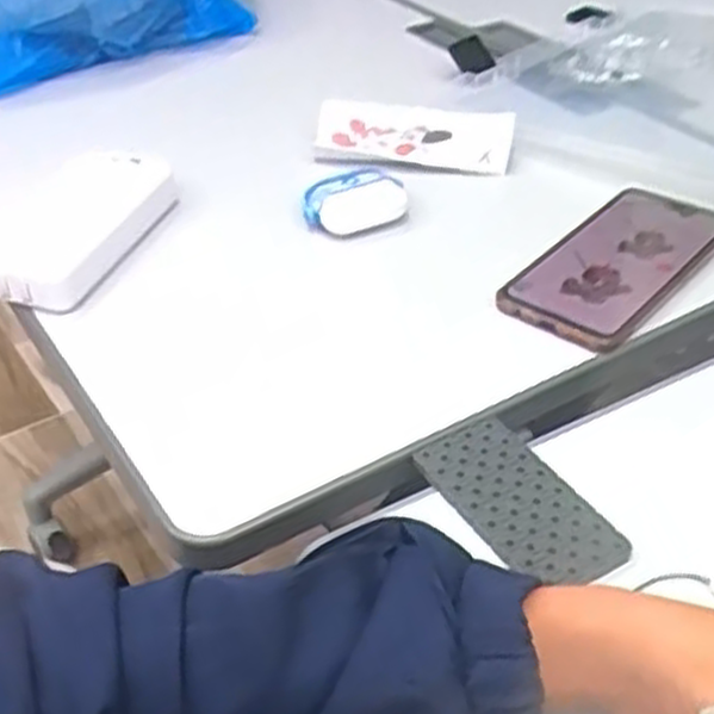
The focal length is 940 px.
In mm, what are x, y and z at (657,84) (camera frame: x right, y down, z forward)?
(241, -219, 770)

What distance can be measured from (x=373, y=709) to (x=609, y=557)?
150 mm

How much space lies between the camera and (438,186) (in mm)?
648

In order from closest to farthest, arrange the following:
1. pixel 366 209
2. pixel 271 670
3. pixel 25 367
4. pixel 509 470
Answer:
pixel 271 670, pixel 509 470, pixel 366 209, pixel 25 367

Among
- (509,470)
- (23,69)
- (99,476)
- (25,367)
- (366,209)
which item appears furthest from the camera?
(25,367)

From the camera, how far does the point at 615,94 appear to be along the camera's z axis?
75.8cm

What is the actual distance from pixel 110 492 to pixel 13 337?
0.386 meters

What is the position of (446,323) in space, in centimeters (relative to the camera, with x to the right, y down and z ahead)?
(6.3, -2.4, 66.9)

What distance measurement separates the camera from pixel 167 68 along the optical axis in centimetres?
86.5

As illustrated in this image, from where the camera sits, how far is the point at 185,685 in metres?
0.323

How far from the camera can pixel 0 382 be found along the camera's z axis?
1.461 metres

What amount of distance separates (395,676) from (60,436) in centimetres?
114.2

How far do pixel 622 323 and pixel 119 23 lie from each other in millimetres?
531

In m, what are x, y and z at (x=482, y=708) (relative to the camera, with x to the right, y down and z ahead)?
(0.040, 0.112, 0.297)

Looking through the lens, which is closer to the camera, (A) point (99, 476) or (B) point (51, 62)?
(B) point (51, 62)

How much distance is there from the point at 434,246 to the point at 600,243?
0.379ft

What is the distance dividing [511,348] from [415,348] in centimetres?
6.9

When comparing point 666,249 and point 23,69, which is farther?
point 23,69

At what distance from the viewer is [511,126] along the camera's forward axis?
682 millimetres

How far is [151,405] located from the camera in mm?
665

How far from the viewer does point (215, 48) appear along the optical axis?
0.885 metres

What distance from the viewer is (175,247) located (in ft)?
2.082

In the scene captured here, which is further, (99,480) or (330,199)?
(99,480)
